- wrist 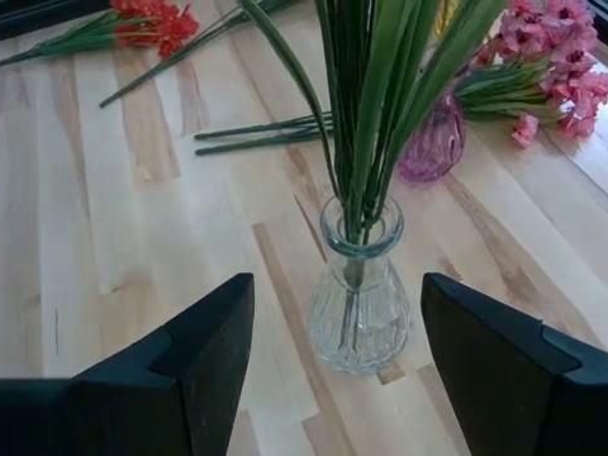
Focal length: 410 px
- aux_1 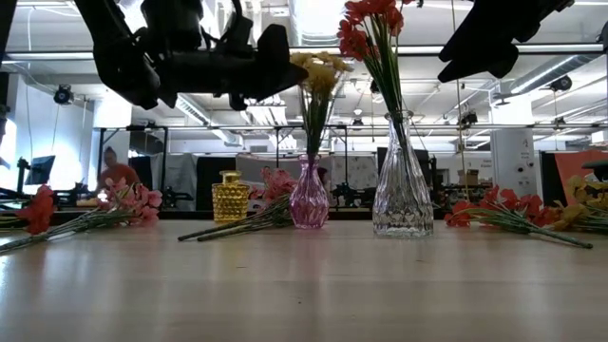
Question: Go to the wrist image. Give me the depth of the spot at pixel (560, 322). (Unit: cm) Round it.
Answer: Approx. 28 cm

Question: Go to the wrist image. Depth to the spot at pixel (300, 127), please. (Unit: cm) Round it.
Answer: Approx. 40 cm

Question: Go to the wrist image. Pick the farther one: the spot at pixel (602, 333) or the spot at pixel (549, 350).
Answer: The spot at pixel (602, 333)

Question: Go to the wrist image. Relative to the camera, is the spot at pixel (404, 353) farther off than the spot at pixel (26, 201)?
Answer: No

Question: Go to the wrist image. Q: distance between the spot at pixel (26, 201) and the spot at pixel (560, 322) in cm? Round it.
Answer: Approx. 47 cm

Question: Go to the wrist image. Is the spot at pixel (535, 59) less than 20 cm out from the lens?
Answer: No

